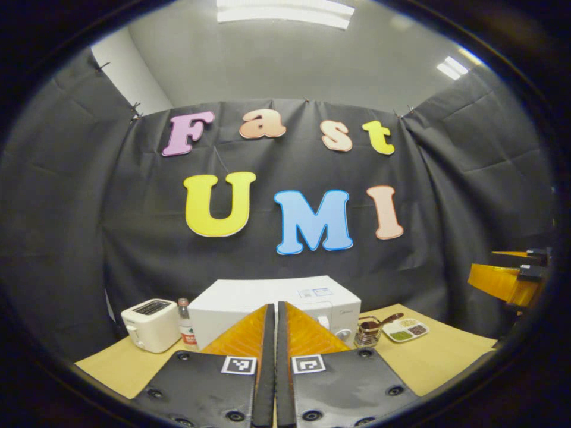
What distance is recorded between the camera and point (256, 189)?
886 millimetres

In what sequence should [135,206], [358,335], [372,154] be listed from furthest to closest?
[372,154] > [135,206] > [358,335]

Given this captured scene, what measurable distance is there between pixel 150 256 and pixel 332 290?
80.2 cm

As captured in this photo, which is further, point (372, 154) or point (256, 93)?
point (256, 93)

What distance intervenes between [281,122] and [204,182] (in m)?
0.587

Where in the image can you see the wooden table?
[440,356]

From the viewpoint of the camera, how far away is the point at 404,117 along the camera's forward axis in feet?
3.862

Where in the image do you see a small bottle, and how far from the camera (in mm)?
(184,330), 448 mm

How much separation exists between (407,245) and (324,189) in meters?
0.591

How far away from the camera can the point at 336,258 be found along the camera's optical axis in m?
0.858

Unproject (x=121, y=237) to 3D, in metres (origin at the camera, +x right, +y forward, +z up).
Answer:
(-0.824, 0.689, -0.130)

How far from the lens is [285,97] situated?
2.188m

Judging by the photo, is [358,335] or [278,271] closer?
[358,335]

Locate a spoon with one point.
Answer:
(370, 326)

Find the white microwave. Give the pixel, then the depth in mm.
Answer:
[250,296], 495 mm

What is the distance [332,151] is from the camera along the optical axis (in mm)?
996

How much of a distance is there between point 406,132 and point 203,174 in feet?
4.752

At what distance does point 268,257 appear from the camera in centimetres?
82.3

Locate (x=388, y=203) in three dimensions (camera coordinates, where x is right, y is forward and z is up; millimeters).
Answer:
(587, 966, 73)

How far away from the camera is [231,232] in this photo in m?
0.812

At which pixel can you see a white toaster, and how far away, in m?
[150,324], 0.372 m

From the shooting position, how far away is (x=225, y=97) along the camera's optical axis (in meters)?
2.127
